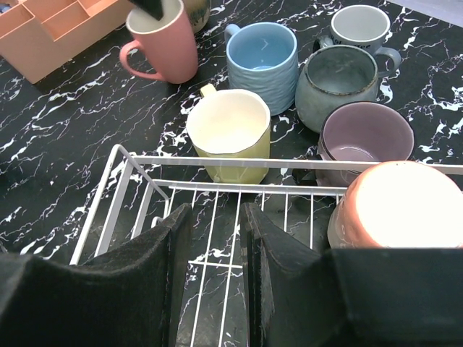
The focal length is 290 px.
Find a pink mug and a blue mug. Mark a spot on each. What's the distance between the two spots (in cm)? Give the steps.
Pink mug: at (166, 41), depth ≈ 37.7 cm
Blue mug: at (261, 48), depth ≈ 39.5 cm
Difference across the image ≈ 12.8 cm
Depth difference = 39.5 - 37.7 = 1.8 cm
Total distance = √(difference across the image² + depth difference²) = √(12.8² + 1.8²) = 12.9 cm
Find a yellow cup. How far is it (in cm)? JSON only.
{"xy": [228, 122], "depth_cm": 27.9}
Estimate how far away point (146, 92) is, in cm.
47.2
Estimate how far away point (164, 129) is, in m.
0.431
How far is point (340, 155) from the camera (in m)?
0.351
